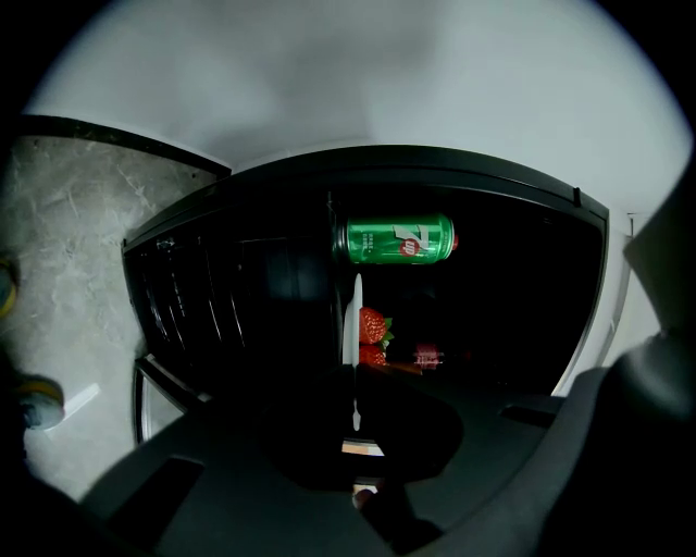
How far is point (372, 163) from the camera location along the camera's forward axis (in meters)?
0.107

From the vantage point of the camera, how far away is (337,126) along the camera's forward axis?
381mm

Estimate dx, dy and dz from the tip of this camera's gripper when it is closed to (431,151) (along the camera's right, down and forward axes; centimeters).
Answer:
(5.2, -14.8, -1.3)

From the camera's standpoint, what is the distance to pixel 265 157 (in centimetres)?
49.2

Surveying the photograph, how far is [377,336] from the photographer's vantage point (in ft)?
0.448

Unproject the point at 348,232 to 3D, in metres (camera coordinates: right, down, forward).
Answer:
(-0.002, -0.046, 0.156)

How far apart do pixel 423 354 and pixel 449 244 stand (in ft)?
0.727

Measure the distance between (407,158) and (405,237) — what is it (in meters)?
0.070

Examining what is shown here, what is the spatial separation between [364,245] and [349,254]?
0.060 feet

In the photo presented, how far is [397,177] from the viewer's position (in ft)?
0.355

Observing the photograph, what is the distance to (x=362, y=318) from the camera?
13.4cm

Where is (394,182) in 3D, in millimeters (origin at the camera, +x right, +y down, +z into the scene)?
(33, -72, 110)

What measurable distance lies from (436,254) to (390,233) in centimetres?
5.3

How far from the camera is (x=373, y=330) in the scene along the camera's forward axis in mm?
135

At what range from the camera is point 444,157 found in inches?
3.78

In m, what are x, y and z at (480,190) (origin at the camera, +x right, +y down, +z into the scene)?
(0.102, -0.070, 0.100)

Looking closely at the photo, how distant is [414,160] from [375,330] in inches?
5.44

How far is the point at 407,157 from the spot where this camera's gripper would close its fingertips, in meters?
0.148

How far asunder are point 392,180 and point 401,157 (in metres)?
0.019

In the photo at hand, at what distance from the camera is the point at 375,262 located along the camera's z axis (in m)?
0.172
